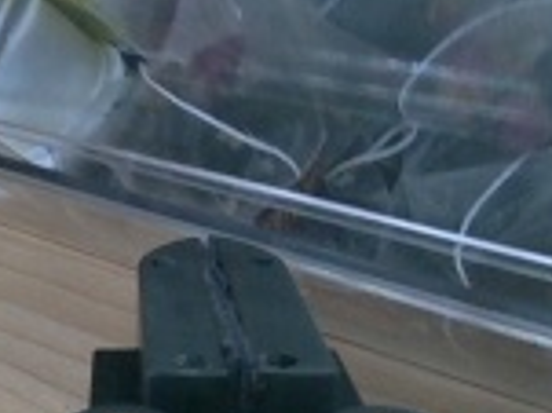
**Question:** Taking depth into account, what's the distance between pixel (x=246, y=78) and pixel (x=517, y=308)?
[A] 13.4 cm
[B] 27.5 cm
[C] 6.6 cm
[D] 3.2 cm
**Answer:** C

**Question:** Taking depth into account, what's the distance between pixel (x=31, y=217) and pixel (x=96, y=301)?
[A] 7.9 cm
[B] 2.5 cm
[C] 4.4 cm
**Answer:** C

**Question:** Taking depth into account, what's the distance between pixel (x=56, y=148) and pixel (x=250, y=199)?
[A] 10.8 cm
[B] 2.9 cm
[C] 4.5 cm
[D] 7.0 cm
**Answer:** C

**Question:** what is distance of pixel (x=96, y=301) to the camera
[A] 21.4 cm
[B] 30.5 cm
**Answer:** A

**Question:** Can you tell how far pixel (x=250, y=199) is from the camera?
[A] 6.4 cm
[B] 12.5 cm
**Answer:** B

